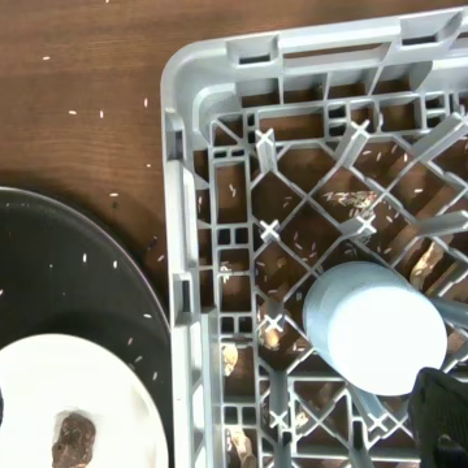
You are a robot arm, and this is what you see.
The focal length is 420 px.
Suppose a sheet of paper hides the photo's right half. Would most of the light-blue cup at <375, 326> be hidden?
yes

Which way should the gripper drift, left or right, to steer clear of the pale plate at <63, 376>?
right

